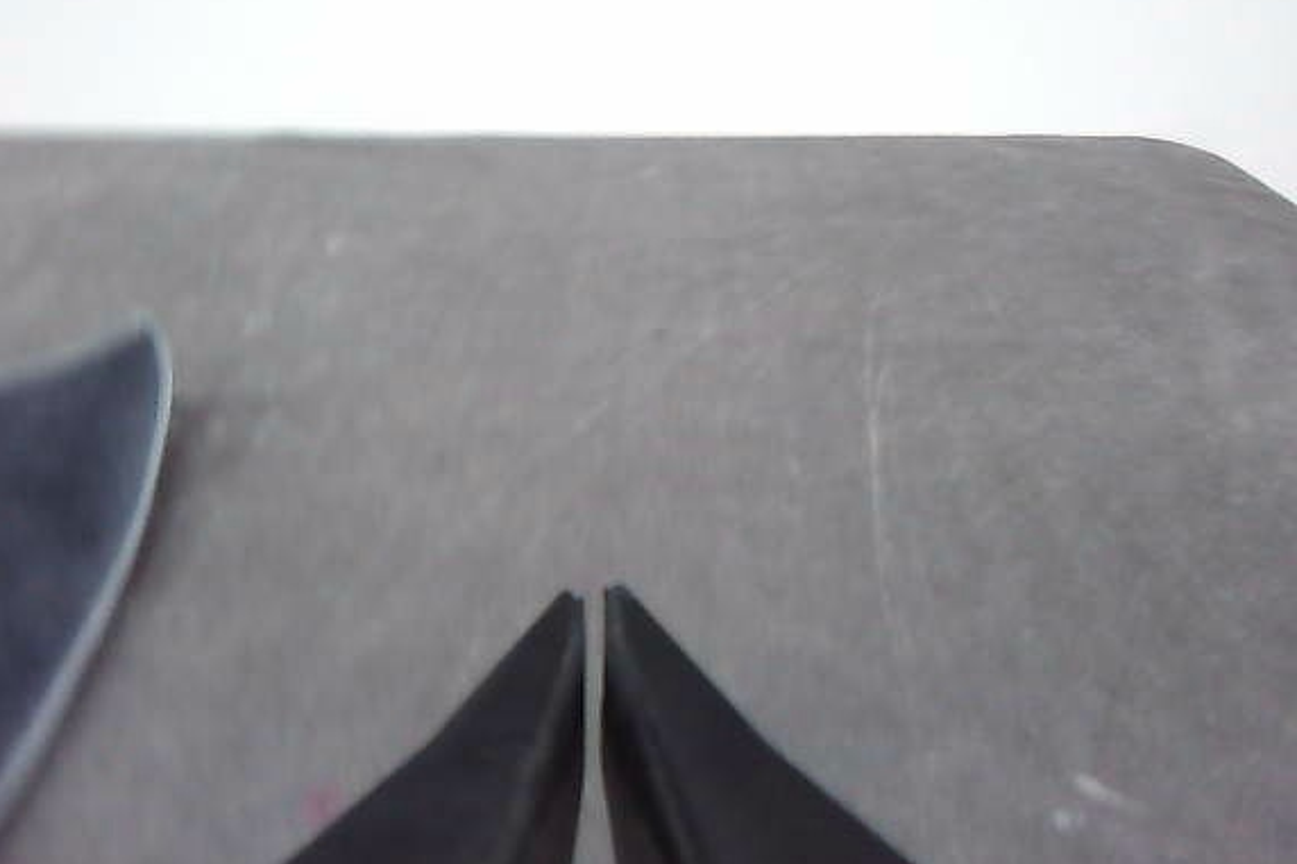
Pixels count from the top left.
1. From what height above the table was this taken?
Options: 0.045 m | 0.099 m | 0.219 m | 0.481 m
0.219 m
